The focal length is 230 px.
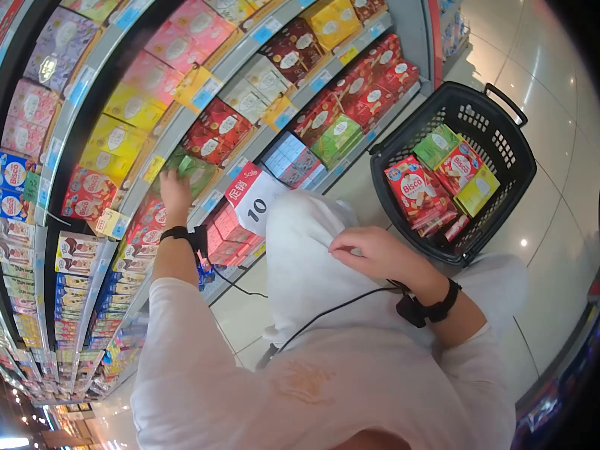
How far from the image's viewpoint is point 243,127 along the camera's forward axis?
62.2 cm

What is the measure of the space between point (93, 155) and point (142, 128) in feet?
0.503

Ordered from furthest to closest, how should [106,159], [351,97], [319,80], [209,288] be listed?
[209,288] > [351,97] > [319,80] > [106,159]

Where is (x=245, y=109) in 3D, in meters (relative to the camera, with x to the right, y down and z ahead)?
(-0.143, -0.324, 0.576)

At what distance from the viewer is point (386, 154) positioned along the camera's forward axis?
1.913ft

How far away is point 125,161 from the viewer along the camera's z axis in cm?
47.8

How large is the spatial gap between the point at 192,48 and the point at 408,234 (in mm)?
673

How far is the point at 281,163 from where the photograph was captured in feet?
2.522

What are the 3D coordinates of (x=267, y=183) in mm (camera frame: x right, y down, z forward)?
(-108, -138, 752)

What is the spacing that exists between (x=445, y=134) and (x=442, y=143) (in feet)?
0.155

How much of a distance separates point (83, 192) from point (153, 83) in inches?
15.47

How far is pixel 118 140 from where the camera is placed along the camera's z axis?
0.402 m

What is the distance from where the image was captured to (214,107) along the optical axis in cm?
52.1

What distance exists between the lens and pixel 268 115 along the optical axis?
62.4 centimetres

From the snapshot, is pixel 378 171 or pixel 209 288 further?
pixel 209 288

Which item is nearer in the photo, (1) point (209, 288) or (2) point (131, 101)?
(2) point (131, 101)

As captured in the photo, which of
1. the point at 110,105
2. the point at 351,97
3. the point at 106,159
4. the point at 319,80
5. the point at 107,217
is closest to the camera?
the point at 110,105

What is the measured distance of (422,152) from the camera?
0.620 m

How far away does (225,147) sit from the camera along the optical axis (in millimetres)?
635

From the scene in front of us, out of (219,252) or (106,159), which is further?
(219,252)

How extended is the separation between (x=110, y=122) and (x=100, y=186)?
0.240 metres

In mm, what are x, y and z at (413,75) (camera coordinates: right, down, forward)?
(514, -625, 753)

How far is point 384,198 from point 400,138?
7.05 inches
